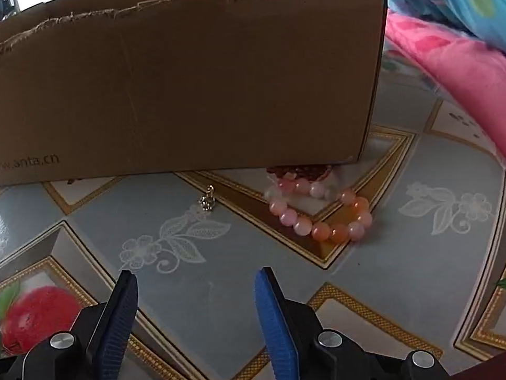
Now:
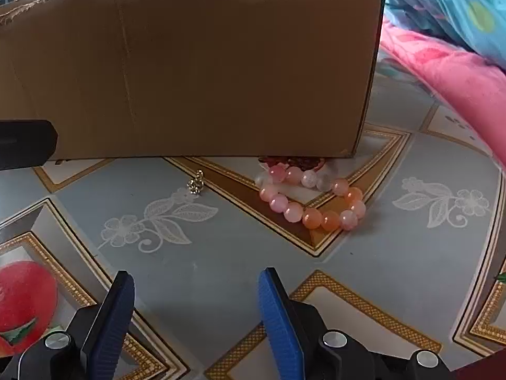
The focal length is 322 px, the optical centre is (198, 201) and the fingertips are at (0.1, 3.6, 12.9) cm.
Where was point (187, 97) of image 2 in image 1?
[193, 116]
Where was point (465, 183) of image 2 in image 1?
[468, 186]
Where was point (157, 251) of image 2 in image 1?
[175, 271]
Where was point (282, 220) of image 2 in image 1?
[293, 233]
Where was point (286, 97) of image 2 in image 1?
[291, 111]
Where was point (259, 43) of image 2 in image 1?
[262, 61]
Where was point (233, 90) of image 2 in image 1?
[238, 107]
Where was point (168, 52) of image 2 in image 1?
[171, 74]
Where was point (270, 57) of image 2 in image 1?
[273, 74]
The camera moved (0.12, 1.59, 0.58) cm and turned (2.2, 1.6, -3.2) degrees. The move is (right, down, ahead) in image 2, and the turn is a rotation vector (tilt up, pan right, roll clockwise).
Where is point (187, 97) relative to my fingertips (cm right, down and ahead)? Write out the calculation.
Same point in image 1: (193, 116)
Lens distortion: small
Corrected for the turn = (193, 116) rotated by (-2.2, -1.6, 3.2) degrees = (188, 129)
Parallax in y = 129 − 97 = 32 px
Pixels from centre = 129 − 201 = -72 px
Depth = (focal length × move down − pixels from centre × move ahead) / parallax = (322 × 1.59 − (-72) × 0.58) / 32 = (511.98 − (-41.76)) / 32 = 553.74 / 32 = 17.3 cm
Right of the camera ≈ -0.6 cm
Down from the camera ≈ -5.8 cm
From the fingertips = (right, down, depth) − fingertips = (-0.6, -5.8, 17.3) − (0.1, 3.6, 12.9) = (-0.7, -9.4, 4.4) cm
Between the fingers? no
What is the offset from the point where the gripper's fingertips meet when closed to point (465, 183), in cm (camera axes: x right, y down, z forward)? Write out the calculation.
Same point in image 1: (468, 186)
Lens distortion: too large to triangulate
Depth by eye ≈ 13.9 cm
Right of the camera ≈ 15.5 cm
Down from the camera ≈ -1.0 cm
From the fingertips = (right, down, depth) − fingertips = (15.5, -1.0, 13.9) − (0.1, 3.6, 12.9) = (15.4, -4.6, 1.0) cm
Between the fingers? no
